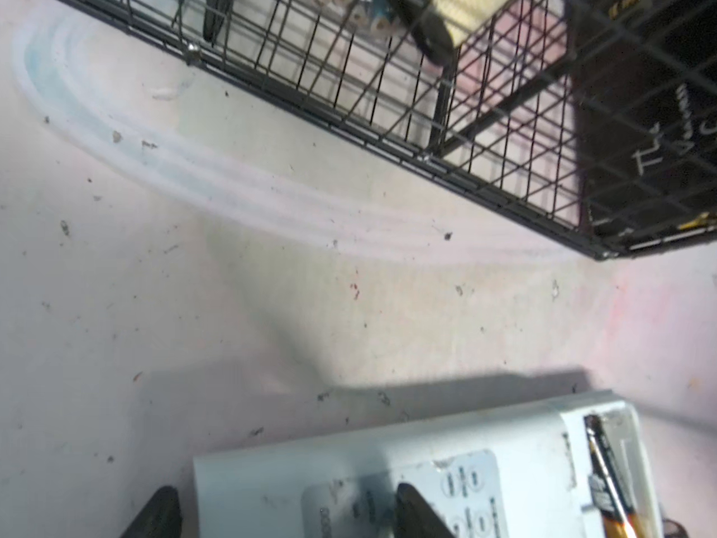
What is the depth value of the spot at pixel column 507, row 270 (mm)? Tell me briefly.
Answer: Roughly 158 mm from the viewpoint.
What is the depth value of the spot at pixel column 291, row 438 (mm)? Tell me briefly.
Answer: Roughly 105 mm from the viewpoint.
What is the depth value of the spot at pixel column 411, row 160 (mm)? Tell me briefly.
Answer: Roughly 144 mm from the viewpoint.
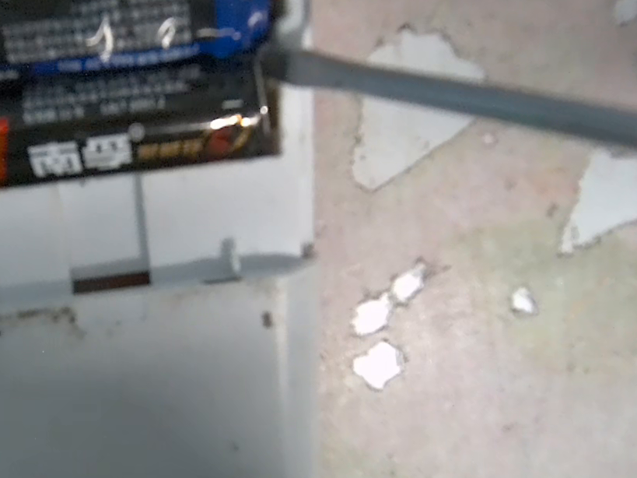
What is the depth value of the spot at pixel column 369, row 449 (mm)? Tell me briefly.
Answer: Roughly 96 mm from the viewpoint.
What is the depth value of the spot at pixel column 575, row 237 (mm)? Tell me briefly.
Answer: Roughly 99 mm from the viewpoint.
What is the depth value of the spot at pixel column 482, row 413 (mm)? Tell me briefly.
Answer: Roughly 102 mm from the viewpoint.
